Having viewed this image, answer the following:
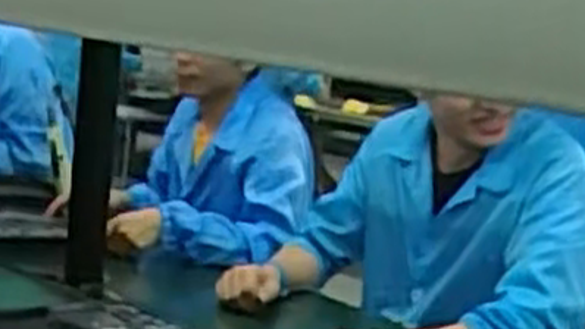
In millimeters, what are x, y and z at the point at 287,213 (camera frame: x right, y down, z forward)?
(-9, 90, 2083)

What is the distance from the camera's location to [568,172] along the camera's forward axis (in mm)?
1751

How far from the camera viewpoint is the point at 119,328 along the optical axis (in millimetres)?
1512

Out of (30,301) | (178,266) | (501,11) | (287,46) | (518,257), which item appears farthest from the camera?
(178,266)

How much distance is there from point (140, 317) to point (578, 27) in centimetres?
122.7

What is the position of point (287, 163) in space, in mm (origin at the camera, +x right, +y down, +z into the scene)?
(-10, -1, 2171)

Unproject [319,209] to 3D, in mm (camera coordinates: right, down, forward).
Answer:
(49, 81, 2054)

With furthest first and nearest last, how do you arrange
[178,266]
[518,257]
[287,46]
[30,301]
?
[178,266] → [518,257] → [30,301] → [287,46]

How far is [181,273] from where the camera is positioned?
200.4 centimetres

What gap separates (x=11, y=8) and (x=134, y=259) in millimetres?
1437

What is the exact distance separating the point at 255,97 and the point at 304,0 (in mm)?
1695

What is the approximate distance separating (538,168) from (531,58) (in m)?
1.410

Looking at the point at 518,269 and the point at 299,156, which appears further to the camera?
the point at 299,156

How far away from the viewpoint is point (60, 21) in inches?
22.32

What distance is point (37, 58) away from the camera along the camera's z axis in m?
2.167

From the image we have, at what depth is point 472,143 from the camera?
1833 mm

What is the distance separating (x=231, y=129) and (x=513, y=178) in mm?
637

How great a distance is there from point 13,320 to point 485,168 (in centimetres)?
78.7

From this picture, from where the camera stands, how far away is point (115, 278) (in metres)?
1.948

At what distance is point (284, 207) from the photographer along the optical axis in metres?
2.097

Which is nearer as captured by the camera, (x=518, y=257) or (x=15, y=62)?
(x=518, y=257)

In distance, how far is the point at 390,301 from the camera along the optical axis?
2.013m

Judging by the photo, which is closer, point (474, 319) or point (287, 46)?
point (287, 46)
